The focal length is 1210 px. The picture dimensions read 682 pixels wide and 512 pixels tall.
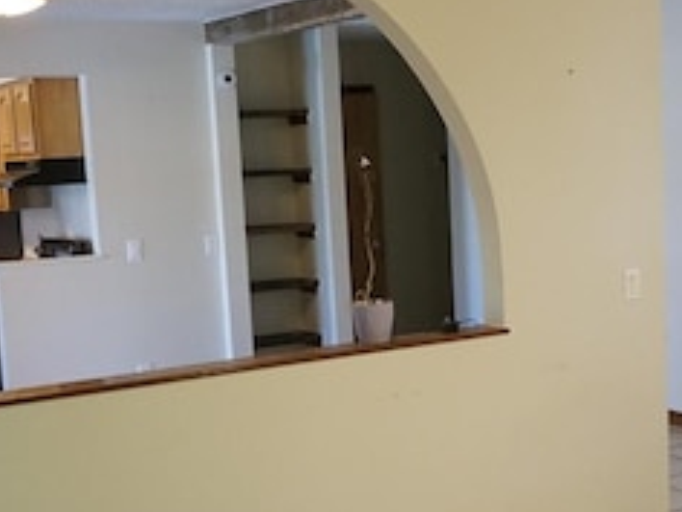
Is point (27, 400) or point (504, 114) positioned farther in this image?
point (504, 114)

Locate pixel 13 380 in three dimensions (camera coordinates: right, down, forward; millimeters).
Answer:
(-1806, 698, 6863)

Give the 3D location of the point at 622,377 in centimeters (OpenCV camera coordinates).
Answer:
(100, 43, 423)

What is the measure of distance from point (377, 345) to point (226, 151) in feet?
11.1

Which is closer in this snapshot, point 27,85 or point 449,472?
point 449,472

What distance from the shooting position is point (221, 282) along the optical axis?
23.1ft

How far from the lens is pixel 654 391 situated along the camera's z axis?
4.31 metres

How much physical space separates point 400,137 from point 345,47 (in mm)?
690

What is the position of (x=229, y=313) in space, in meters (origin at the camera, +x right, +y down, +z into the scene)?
(-0.63, 0.34, 7.06)

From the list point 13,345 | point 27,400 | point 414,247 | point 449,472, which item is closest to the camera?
point 27,400

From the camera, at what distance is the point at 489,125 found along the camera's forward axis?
3.90 meters

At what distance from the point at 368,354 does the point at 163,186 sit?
11.3 ft

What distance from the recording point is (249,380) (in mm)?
3491

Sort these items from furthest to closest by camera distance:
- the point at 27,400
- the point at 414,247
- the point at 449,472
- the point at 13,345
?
the point at 414,247
the point at 13,345
the point at 449,472
the point at 27,400

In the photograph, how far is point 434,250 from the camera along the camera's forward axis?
27.2 feet

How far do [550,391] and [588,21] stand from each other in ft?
4.11

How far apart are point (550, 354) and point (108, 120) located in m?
3.48

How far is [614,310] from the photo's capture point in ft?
13.8

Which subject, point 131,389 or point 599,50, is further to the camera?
point 599,50

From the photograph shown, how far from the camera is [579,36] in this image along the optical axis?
407 centimetres

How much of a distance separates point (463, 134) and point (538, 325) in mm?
691

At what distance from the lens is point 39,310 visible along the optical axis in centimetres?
683

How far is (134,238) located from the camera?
22.6 feet
